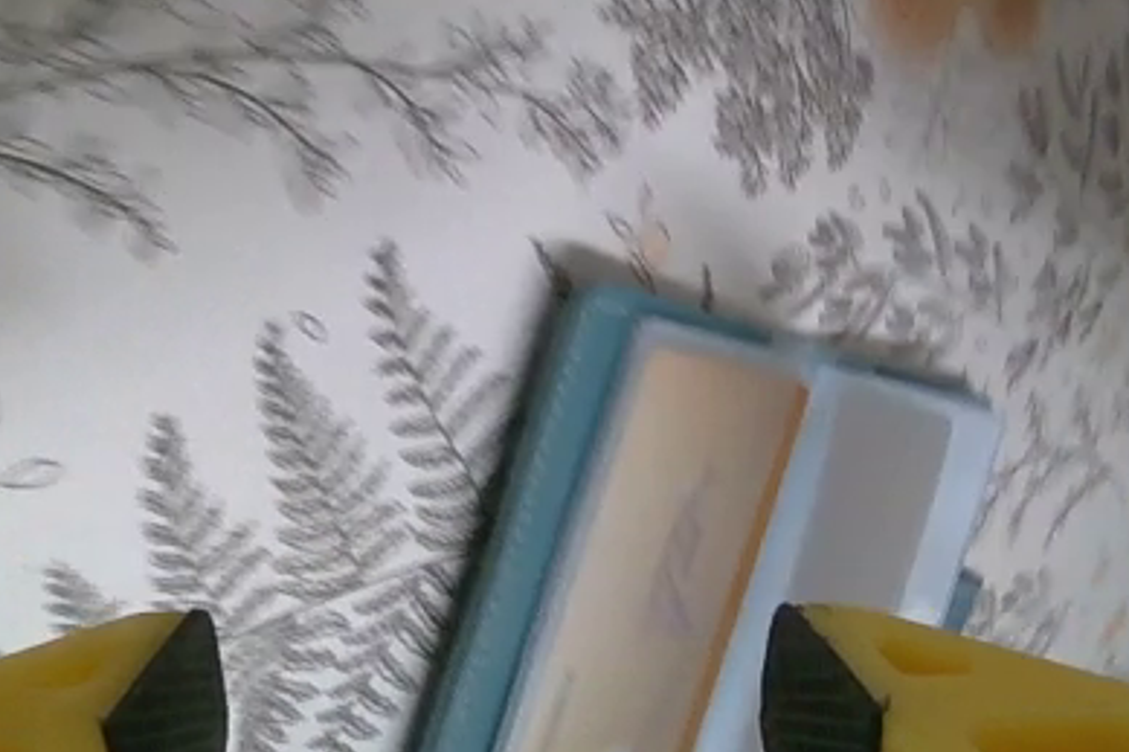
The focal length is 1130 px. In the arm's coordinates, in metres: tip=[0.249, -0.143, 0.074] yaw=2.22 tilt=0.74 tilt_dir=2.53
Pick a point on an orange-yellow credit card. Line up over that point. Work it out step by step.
Orange-yellow credit card: pixel (666, 590)
Spot straight below the gripper: (159, 434)
Error right in the picture ≈ 0.086 m
Error up in the picture ≈ -0.052 m
Picture right, in the arm's axes = (cos(yaw), sin(yaw)) = (cos(2.22), sin(2.22)) = (-0.605, 0.797)
Picture up, in the arm's axes = (-sin(yaw), cos(yaw)) = (-0.797, -0.605)
Move = error right × picture right + error up × picture up = 0.086 × (-0.605, 0.797) + (-0.052) × (-0.797, -0.605) = (-0.011, 0.100) m
New position = tip + move = (0.249, -0.143) + (-0.011, 0.100) = (0.238, -0.043) m
Distance to move = √((-0.011)² + 0.100²) = 0.101 m
Already lined up (within 0.02 m)? 0.101 ≥ 0.02, so no
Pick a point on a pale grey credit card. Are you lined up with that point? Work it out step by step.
Pale grey credit card: pixel (886, 489)
Spot straight below the gripper: (159, 434)
Error right in the picture ≈ 0.165 m
Error up in the picture ≈ -0.060 m
Picture right, in the arm's axes = (cos(yaw), sin(yaw)) = (cos(2.22), sin(2.22)) = (-0.605, 0.797)
Picture up, in the arm's axes = (-sin(yaw), cos(yaw)) = (-0.797, -0.605)
Move = error right × picture right + error up × picture up = 0.165 × (-0.605, 0.797) + (-0.060) × (-0.797, -0.605) = (-0.052, 0.168) m
New position = tip + move = (0.249, -0.143) + (-0.052, 0.168) = (0.197, 0.025) m
Distance to move = √((-0.052)² + 0.168²) = 0.176 m
Lined up (within 0.02 m)? 0.176 ≥ 0.02, so no
